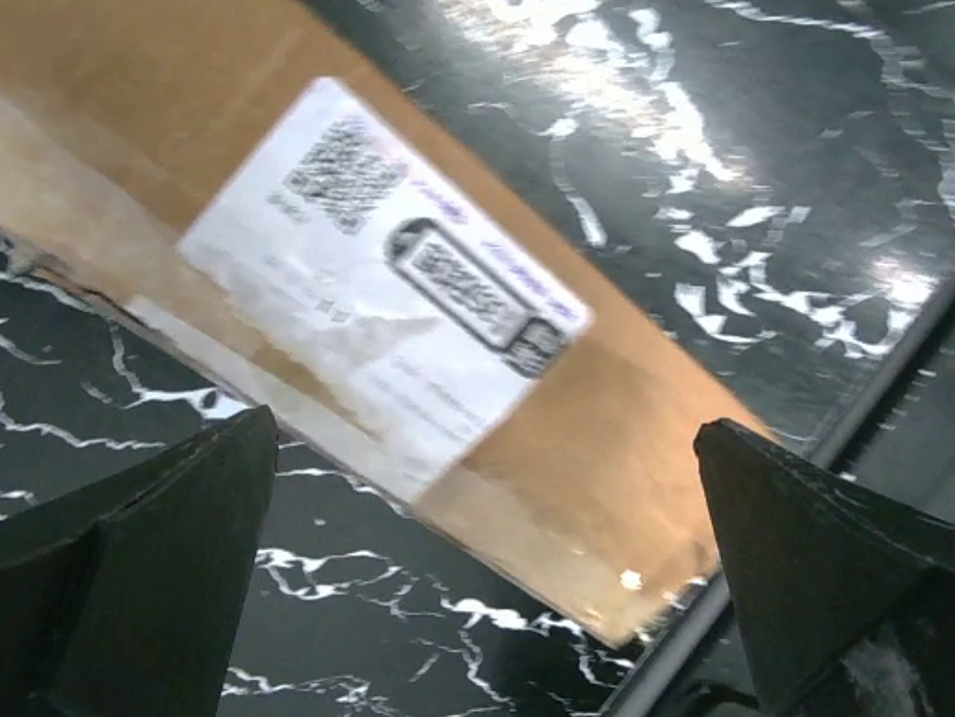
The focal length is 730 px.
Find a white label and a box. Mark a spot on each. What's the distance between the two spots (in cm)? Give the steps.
White label: at (363, 262), depth: about 14.8 cm
Box: at (123, 95), depth: about 12.9 cm
Offset in the image plane: about 4.9 cm
Depth offset = 14.8 - 12.9 = 1.9 cm
Straight-line distance = sqrt(offset in the image plane^2 + depth offset^2) = sqrt(4.9^2 + 1.9^2) = 5.3 cm
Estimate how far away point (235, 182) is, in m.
0.14
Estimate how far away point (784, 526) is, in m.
0.11
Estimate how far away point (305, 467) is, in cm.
24.4
